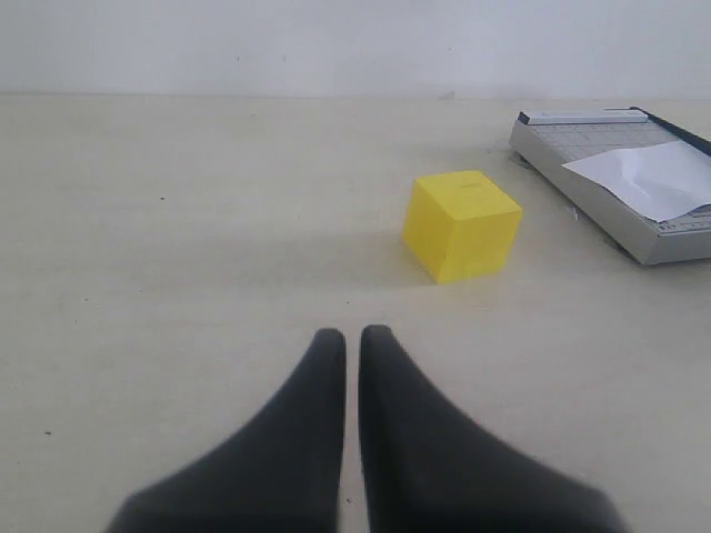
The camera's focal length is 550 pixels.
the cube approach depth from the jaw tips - 25.3 centimetres
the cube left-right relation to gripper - Right
